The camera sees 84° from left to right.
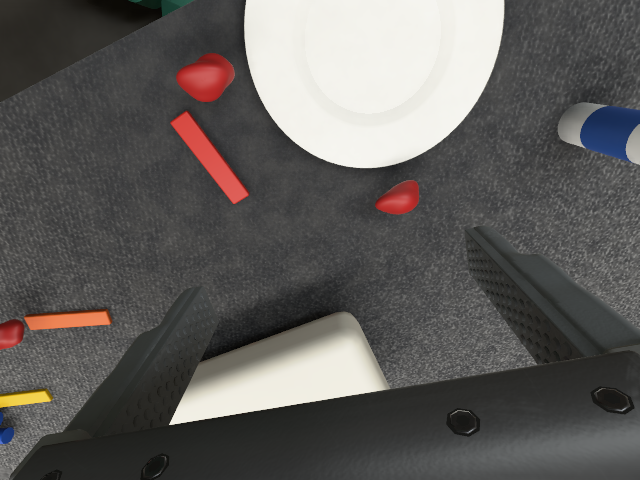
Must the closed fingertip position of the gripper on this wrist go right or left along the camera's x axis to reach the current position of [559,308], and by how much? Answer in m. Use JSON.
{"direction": "right", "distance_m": 0.053}

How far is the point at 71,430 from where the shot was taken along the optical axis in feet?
0.298

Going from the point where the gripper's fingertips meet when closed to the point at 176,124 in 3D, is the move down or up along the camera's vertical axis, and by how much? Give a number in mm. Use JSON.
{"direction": "up", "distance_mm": 183}

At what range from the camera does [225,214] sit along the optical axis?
1.926ft

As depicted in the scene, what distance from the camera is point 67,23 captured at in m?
1.167

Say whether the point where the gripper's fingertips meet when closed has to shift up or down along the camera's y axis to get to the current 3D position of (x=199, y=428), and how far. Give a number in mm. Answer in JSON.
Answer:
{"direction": "down", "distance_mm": 18}

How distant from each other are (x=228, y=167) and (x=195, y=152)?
0.169ft

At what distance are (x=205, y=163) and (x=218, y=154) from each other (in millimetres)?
25

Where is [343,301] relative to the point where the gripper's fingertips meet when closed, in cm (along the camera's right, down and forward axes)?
(3.9, 10.1, 52.6)

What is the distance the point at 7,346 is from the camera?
594 mm

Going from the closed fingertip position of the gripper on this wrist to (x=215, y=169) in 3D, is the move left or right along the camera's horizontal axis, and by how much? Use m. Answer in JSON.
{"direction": "left", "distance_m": 0.165}

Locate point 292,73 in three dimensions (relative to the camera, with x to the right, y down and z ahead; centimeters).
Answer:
(-3.7, -22.7, 48.3)

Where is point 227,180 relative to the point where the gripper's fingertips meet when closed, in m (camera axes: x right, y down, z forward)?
(-0.149, -0.109, 0.399)

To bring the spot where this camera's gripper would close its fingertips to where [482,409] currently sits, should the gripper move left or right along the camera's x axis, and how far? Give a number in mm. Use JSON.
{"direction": "right", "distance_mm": 19}

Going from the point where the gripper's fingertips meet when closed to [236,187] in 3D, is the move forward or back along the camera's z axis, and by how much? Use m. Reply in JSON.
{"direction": "forward", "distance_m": 0.405}

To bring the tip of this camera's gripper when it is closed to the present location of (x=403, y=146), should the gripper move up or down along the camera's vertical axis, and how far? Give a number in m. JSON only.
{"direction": "up", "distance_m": 0.157}

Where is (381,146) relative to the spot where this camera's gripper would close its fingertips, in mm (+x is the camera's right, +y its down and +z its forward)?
(87, -157, 381)

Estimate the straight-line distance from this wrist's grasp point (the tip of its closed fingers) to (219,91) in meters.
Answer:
0.369

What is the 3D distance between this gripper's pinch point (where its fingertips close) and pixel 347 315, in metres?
0.464

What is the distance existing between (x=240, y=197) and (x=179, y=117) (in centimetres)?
14.3
